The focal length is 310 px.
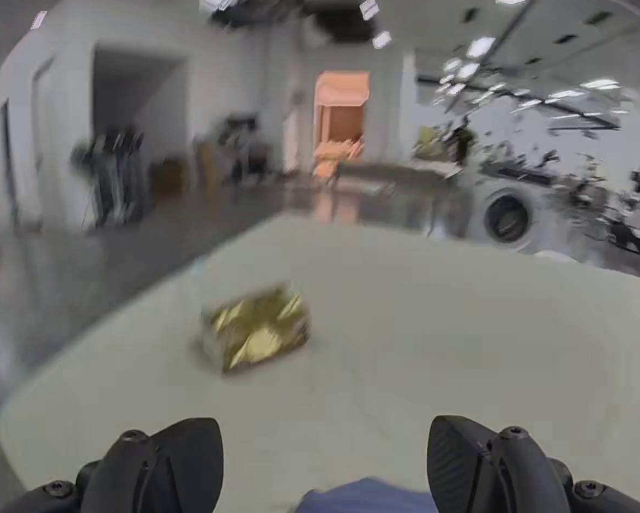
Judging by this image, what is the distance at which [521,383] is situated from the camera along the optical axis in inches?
15.94

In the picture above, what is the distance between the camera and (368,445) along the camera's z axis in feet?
1.070

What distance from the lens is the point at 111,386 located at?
1.252 ft

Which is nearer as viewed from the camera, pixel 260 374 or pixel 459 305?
pixel 260 374

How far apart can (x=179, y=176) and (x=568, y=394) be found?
564.5cm

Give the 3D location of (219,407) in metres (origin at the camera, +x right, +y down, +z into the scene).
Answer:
(-0.139, 0.205, 0.374)

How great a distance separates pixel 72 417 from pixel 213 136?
6.188 meters

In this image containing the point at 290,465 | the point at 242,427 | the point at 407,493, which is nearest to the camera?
the point at 407,493

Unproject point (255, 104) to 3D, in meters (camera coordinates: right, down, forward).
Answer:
(-1.418, -3.392, 6.295)

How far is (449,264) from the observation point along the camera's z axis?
864mm

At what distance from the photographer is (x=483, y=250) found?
100.4 centimetres

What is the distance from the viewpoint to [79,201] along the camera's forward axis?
3.148m

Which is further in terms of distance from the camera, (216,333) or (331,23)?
(331,23)

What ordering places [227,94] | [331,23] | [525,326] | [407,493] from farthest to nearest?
[227,94] → [331,23] → [525,326] → [407,493]

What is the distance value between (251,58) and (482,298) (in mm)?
7196

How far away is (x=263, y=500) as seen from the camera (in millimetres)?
254

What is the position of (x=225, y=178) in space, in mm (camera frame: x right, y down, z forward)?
(-1903, -1599, 5963)

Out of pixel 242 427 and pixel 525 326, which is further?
pixel 525 326

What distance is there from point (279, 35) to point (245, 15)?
3.881 feet

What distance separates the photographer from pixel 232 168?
5.913 meters

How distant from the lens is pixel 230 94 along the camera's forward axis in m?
5.846

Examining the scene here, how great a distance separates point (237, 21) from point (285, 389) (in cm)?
672.5

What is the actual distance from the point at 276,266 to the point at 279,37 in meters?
6.908
